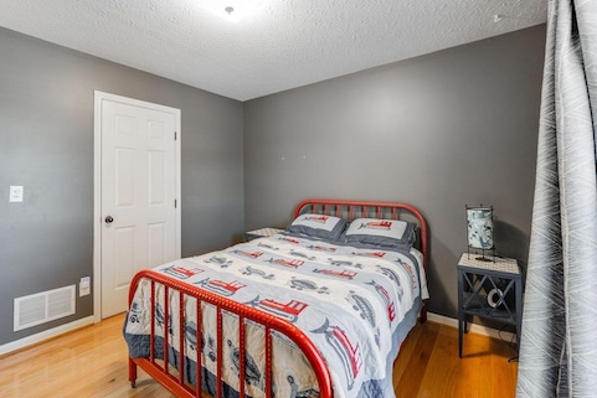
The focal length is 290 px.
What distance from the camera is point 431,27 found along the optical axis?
90.7 inches

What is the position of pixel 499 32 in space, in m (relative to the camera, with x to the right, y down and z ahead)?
(1.60, -1.36, 2.48)

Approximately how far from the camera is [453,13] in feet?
6.94

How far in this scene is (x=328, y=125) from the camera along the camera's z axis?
336 cm

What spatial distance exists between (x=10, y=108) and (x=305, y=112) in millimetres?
2829

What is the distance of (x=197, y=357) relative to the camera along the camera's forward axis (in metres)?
1.45

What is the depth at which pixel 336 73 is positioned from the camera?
3173 millimetres

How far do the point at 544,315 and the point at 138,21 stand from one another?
2774 millimetres

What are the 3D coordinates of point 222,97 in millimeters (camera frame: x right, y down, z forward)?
(-1071, -1417, 3794)

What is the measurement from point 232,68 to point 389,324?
2.67 metres

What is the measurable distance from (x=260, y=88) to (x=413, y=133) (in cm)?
191

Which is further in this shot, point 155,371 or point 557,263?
point 155,371

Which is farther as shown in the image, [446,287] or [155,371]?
[446,287]

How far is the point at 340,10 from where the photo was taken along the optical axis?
77.7 inches

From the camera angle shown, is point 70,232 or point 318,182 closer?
point 70,232

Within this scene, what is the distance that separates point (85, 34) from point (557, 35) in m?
2.88

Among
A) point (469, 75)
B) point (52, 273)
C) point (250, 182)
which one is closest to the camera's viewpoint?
point (52, 273)

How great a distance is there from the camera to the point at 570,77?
43.2 inches

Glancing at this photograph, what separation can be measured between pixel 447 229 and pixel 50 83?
3.72 m

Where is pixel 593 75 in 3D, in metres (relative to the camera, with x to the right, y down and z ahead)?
(0.96, -0.42, 1.06)

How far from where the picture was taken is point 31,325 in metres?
2.12

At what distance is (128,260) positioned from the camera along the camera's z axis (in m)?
2.79

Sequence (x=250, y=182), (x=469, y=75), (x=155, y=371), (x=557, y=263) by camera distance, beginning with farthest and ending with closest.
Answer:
(x=250, y=182), (x=469, y=75), (x=155, y=371), (x=557, y=263)
